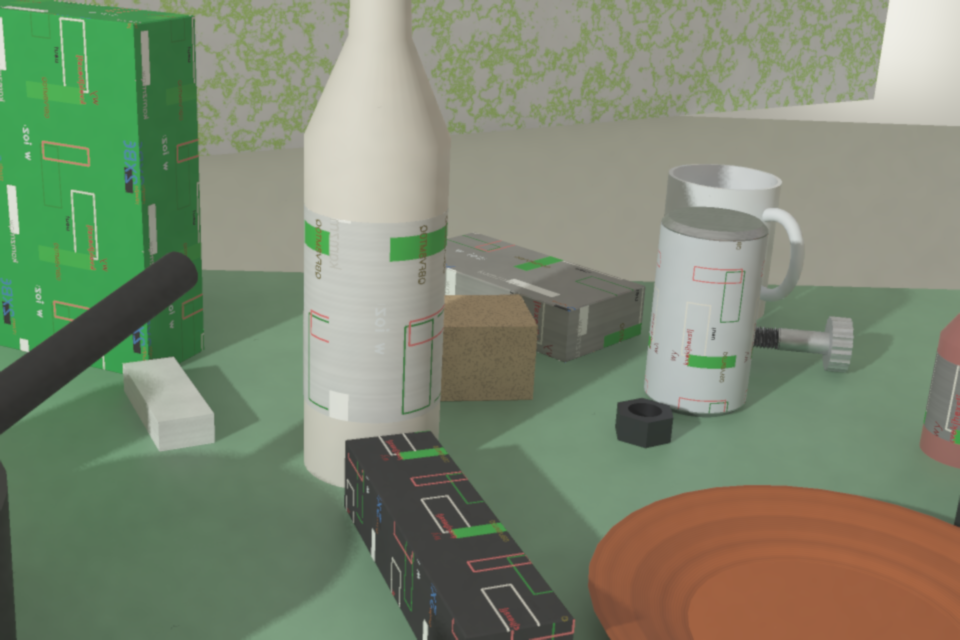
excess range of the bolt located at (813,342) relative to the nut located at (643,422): 127 mm
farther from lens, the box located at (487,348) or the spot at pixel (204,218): the spot at pixel (204,218)
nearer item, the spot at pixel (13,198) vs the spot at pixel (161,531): the spot at pixel (161,531)
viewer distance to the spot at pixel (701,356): 764 mm
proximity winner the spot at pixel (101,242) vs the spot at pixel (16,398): the spot at pixel (16,398)
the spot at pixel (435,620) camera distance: 513 mm
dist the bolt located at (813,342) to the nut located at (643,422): 191 mm
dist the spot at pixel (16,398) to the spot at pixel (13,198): 299 mm
